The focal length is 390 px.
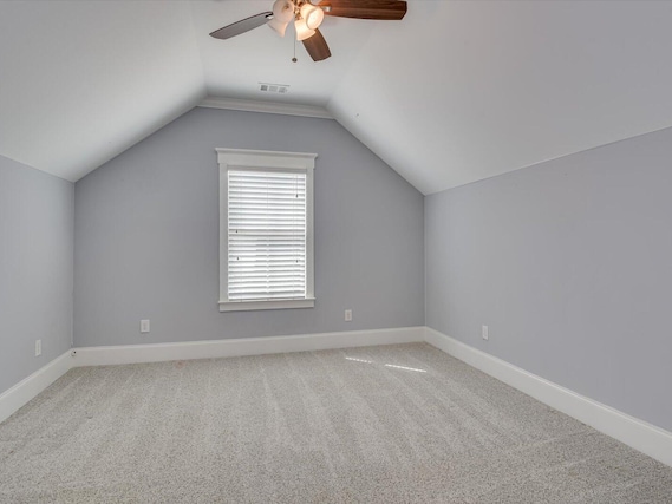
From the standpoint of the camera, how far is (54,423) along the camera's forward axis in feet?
8.89

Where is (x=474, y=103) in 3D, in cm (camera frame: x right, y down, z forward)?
(103, -111, 286)

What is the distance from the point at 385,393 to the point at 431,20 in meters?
2.72

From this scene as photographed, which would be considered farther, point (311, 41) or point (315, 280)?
point (315, 280)

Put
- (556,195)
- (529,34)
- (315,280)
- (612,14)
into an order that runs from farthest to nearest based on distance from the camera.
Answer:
(315,280) → (556,195) → (529,34) → (612,14)

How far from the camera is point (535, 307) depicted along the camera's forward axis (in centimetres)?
303

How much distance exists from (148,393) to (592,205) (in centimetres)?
360

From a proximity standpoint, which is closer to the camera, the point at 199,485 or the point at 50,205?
the point at 199,485

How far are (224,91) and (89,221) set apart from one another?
187 centimetres

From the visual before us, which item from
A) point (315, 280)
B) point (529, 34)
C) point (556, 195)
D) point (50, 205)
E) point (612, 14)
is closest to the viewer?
point (612, 14)

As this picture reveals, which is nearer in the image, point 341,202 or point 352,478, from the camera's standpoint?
point 352,478

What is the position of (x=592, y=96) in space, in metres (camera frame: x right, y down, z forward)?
(1.47, -0.90, 2.18)

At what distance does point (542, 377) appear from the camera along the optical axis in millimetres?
2940

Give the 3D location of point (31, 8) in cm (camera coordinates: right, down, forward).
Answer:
(-138, -110, 182)

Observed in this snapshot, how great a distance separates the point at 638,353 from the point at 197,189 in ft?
13.2

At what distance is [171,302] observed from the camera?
163 inches

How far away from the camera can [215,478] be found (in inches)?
80.4

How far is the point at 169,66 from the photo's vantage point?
3.05 metres

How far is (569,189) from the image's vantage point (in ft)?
8.85

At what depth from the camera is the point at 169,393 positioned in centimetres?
323

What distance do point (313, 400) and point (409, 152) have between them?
8.68 ft

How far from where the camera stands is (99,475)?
2.09 m

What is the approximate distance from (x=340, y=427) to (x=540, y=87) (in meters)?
2.51
